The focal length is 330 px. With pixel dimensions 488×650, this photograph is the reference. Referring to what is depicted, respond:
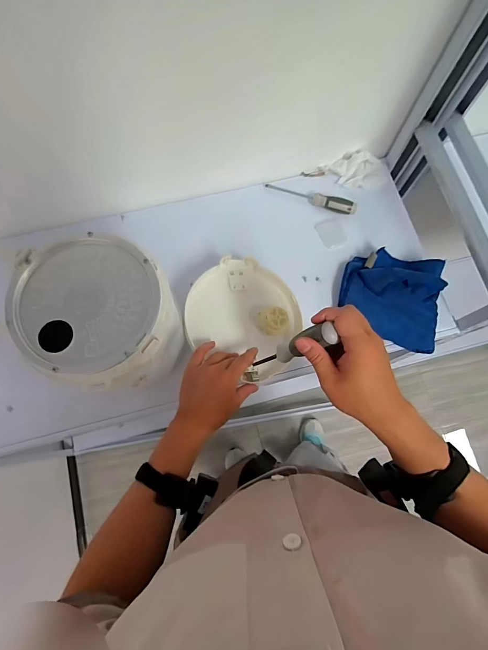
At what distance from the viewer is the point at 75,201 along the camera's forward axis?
0.788 meters

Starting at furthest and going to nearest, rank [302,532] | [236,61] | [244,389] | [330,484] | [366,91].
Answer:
[236,61] → [366,91] → [244,389] → [330,484] → [302,532]

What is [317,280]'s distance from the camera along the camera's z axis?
0.648 metres

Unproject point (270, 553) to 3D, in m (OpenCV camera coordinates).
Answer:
(0.022, 0.186, 0.253)

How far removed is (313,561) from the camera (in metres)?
0.239

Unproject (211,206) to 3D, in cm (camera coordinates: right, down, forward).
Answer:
(-7.3, -26.0, 75.2)

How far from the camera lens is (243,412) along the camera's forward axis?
1.515 m

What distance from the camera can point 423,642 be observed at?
0.559 feet

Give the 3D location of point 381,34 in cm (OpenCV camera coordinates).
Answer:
(24.7, -51.8, 62.6)

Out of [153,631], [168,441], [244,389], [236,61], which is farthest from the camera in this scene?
[236,61]

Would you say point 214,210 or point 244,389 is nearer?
point 244,389

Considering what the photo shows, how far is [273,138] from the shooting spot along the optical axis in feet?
2.564

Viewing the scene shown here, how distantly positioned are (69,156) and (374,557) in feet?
2.898

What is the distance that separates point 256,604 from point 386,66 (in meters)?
0.824

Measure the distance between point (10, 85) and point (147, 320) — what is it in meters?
0.595

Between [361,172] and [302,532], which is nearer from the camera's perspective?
[302,532]

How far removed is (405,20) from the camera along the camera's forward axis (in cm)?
59.5

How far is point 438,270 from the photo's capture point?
0.606 metres

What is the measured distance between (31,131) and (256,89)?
0.481 m

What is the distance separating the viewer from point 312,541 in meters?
0.264

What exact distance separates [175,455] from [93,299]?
22.8 centimetres

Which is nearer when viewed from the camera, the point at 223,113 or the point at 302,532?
the point at 302,532

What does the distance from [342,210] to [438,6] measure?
12.32 inches
